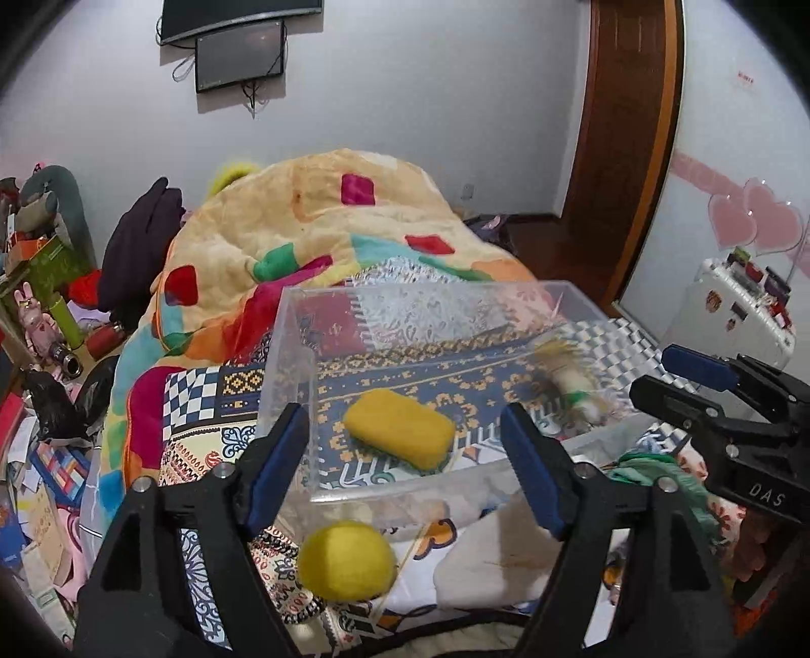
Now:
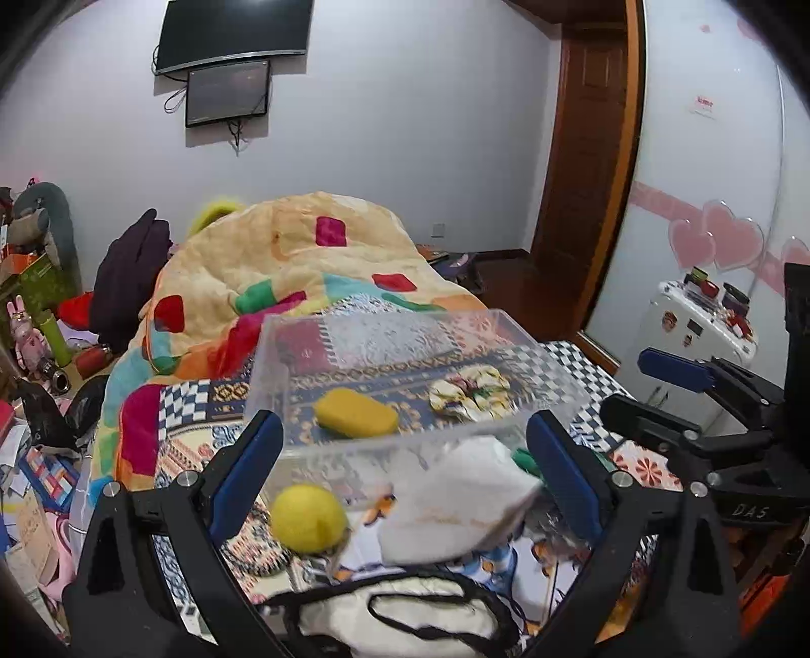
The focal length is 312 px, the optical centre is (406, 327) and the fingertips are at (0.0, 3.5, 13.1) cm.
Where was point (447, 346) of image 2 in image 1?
[500, 320]
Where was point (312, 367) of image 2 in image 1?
[342, 348]
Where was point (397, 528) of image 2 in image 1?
[459, 571]
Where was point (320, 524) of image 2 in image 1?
[360, 566]
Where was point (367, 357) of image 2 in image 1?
[408, 334]
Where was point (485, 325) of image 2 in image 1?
[532, 295]
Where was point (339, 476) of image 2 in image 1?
[381, 495]
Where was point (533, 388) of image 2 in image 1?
[597, 374]
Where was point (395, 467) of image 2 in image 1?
[449, 480]
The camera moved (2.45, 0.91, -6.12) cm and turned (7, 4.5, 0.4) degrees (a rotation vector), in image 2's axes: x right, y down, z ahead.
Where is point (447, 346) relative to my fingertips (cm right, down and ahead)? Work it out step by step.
In image 1: (500, 320)
Lens distortion: too large to triangulate
Estimated depth ≈ 36.6 cm
Right of the camera = (x − centre x) × depth / focal length = (447 − 406) × 36.6 / 312 = 4.8 cm
Down from the camera = (y − centre y) × depth / focal length = (346 − 327) × 36.6 / 312 = 2.2 cm
From the fingertips = (right, down, depth) − fingertips = (4.8, 2.2, 36.6) − (0.0, 3.5, 13.1) = (4.8, -1.3, 23.5) cm
Between the fingers? no
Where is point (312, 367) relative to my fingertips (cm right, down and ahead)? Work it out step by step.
In image 1: (342, 348)
Lens distortion: small
Without the rotation = (342, 348) rotated by (-7, -4.5, -0.4) degrees = (315, 388)
Shift in y = 388 − 367 = 21 px
Pixels from centre = 388 − 327 = 61 px
Depth = (focal length × move down − pixels from centre × move ahead) / shift = (312 × 0.91 − 61 × (-6.12)) / 21 = (283.92 − (-373.32)) / 21 = 657.24 / 21 = 31.3 cm
Right of the camera ≈ -9.8 cm
Down from the camera ≈ 4.2 cm
From the fingertips = (right, down, depth) − fingertips = (-9.8, 4.2, 31.3) − (0.0, 3.5, 13.1) = (-9.8, 0.7, 18.2) cm
Between the fingers? no
